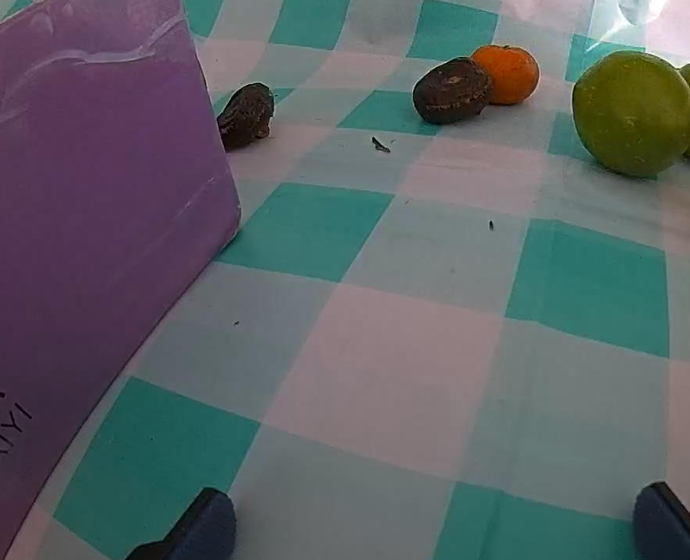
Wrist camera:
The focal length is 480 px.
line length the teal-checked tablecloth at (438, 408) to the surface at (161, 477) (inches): 3
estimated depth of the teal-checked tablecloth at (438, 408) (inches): 5
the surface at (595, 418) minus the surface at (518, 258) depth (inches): -2
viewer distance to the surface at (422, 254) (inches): 7
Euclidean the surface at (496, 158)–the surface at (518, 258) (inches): 3
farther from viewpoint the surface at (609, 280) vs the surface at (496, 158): surface at (496, 158)
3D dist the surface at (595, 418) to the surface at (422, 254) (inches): 3
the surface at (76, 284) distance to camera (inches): 5
